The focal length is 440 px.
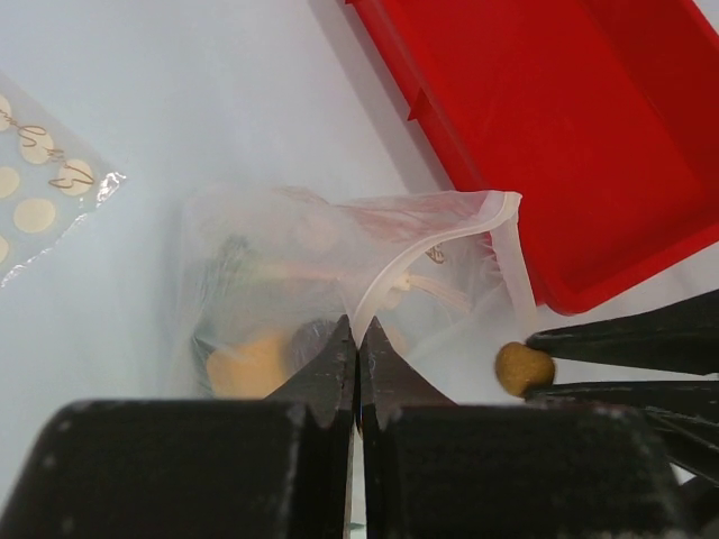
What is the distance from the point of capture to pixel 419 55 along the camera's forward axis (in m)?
0.35

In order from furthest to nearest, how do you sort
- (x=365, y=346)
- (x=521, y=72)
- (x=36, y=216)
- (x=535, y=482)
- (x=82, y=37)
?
1. (x=521, y=72)
2. (x=82, y=37)
3. (x=36, y=216)
4. (x=365, y=346)
5. (x=535, y=482)

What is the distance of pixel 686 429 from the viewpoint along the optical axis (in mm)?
132

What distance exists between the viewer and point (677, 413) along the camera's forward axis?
132 mm

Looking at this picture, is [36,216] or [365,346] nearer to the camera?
[365,346]

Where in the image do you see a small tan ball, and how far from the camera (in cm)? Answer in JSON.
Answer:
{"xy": [524, 367], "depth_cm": 16.2}

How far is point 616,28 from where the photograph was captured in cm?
47.5

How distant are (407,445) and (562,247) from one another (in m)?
0.41

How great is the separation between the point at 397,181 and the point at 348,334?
0.963ft

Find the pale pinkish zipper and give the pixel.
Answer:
(502,213)

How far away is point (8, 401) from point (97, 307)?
3.31 inches

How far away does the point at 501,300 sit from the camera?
378 millimetres

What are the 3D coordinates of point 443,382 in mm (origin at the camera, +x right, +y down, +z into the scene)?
(65, 93, 351)

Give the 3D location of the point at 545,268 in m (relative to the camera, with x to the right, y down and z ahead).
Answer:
(0.130, 0.002, 0.310)

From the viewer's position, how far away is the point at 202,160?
1.234 ft

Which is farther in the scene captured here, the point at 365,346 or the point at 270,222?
the point at 270,222

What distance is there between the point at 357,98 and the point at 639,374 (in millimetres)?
356

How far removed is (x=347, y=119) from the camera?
41.0 centimetres

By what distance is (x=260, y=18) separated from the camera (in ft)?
1.40
